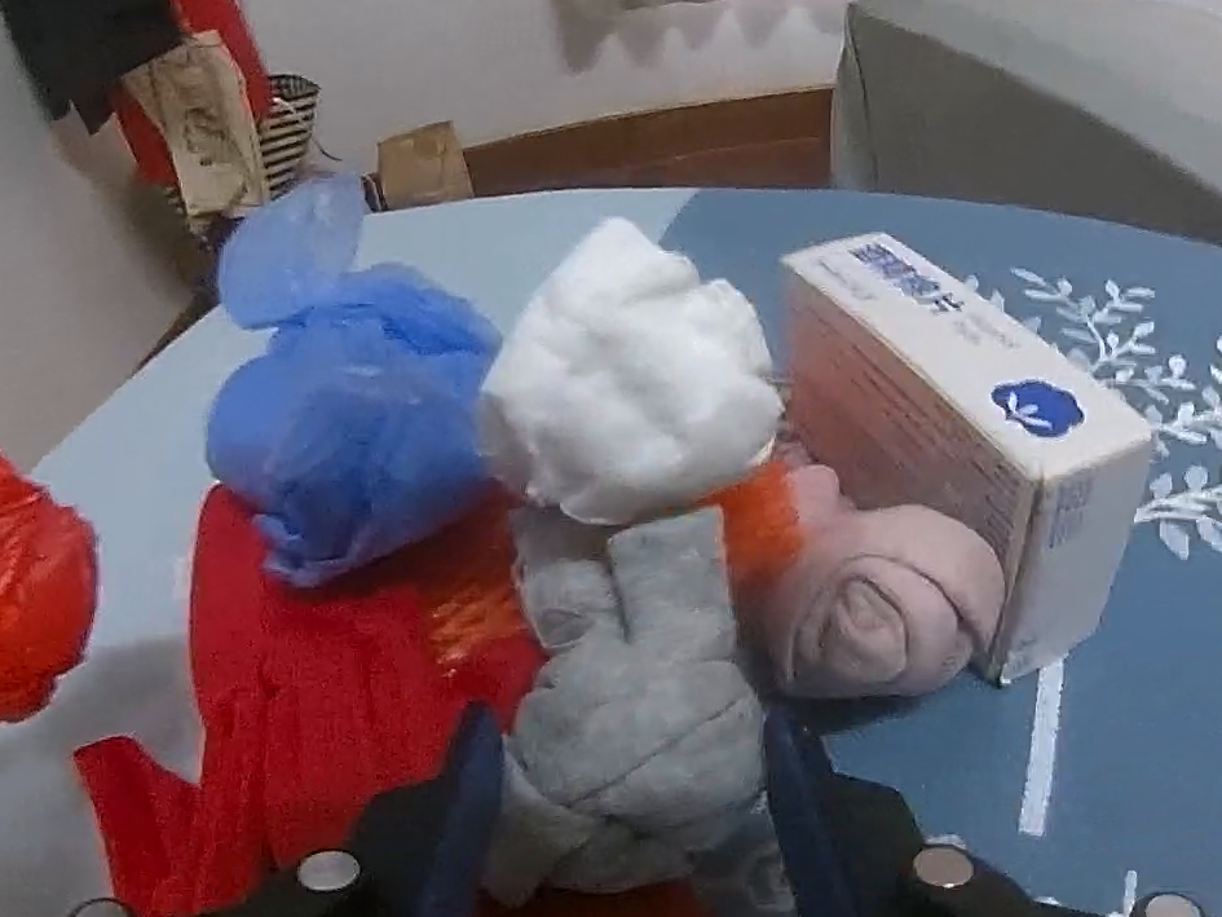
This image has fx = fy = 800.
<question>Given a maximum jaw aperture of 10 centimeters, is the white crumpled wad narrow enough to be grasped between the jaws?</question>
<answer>yes</answer>
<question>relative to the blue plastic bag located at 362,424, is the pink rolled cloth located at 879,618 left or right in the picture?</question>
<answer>right</answer>
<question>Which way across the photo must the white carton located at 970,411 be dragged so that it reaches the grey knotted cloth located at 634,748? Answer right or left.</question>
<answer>left</answer>
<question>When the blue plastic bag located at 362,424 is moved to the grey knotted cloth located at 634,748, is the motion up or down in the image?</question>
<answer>down</answer>
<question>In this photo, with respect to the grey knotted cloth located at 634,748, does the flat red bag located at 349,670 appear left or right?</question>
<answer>left</answer>
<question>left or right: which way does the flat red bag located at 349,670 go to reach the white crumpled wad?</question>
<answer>right</answer>
